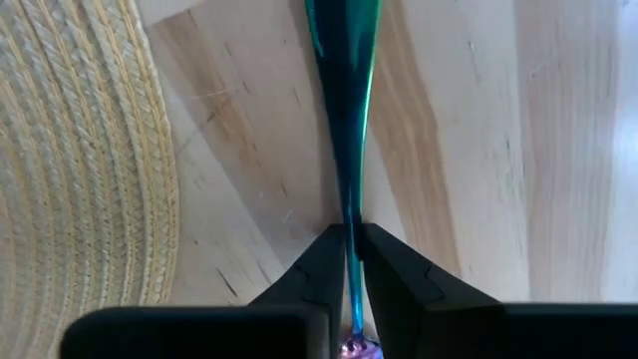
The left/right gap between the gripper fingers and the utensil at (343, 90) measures 0.6 centimetres left.
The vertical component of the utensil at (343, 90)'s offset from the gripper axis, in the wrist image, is 4.8 centimetres up.
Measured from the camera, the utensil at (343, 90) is 8.3 centimetres away.
